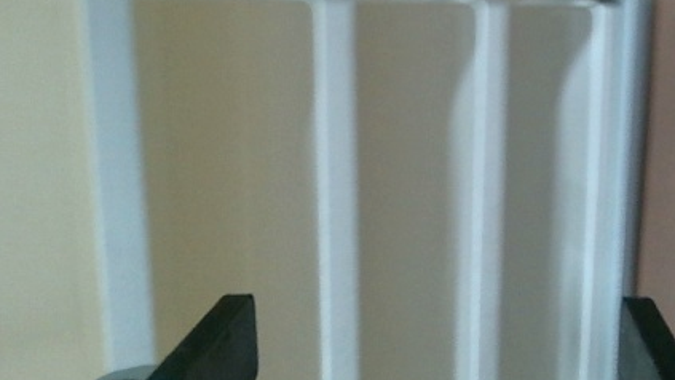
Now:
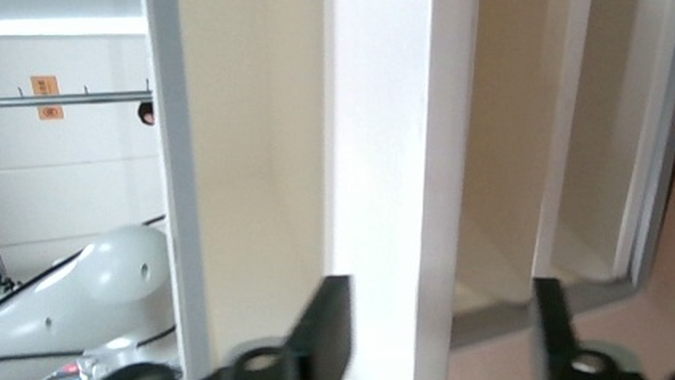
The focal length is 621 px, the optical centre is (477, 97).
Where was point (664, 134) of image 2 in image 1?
[614, 288]
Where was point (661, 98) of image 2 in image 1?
[603, 242]
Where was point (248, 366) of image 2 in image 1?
on the gripper
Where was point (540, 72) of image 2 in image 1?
[450, 230]
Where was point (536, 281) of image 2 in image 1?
on the gripper
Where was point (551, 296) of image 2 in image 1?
on the gripper
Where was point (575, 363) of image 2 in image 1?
on the gripper
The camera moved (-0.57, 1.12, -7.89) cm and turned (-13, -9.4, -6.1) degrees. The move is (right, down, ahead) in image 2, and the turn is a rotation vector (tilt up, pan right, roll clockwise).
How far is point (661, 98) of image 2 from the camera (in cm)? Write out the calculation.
In image 1: (603, 242)
Lens distortion: small
With the camera's turn undone = (603, 242) rotated by (13, 9.4, 6.1) degrees = (699, 120)
Disparity in x = 699 − 661 = 38 px
Pixels from centre = 699 − 477 = 222 px
Depth = (focal length × move right − pixels from centre × move ahead) / disparity = (621 × (-0.57) − 222 × (-7.89)) / 38 = (-353.97 − (-1751.58)) / 38 = 1397.61 / 38 = 36.8 cm
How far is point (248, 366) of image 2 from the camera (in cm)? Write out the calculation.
In image 1: it moves with the camera, so can't triangulate
Depth ≈ 11.5 cm
